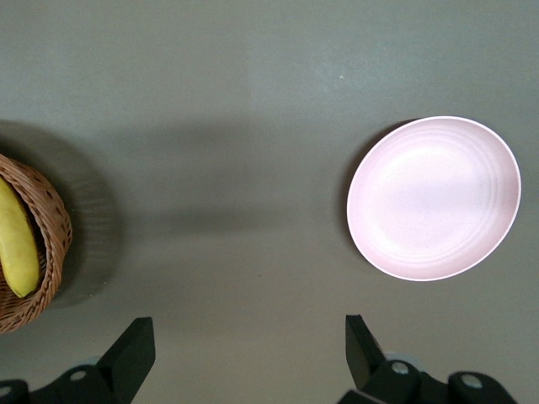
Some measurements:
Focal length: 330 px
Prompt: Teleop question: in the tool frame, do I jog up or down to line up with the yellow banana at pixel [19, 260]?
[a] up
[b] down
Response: b

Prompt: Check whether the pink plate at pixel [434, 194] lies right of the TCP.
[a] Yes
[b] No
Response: a

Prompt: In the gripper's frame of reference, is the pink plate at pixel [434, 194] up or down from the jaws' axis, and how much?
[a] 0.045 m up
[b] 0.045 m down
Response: a

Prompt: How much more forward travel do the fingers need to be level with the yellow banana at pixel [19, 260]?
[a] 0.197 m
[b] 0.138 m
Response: a

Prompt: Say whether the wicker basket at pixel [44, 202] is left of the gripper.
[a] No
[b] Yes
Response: b

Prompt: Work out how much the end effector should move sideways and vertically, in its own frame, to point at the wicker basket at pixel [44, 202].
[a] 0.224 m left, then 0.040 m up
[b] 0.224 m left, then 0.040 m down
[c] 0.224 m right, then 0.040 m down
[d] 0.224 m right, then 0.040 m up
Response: a

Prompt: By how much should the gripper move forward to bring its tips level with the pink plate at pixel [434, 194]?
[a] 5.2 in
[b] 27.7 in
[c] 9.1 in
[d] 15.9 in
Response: c

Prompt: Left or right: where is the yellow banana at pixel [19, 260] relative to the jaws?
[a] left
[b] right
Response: a

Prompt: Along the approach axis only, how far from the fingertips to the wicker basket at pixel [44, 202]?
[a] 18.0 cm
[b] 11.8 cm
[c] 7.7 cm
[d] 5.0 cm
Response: a

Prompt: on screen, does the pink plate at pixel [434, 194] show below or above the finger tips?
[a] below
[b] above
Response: b

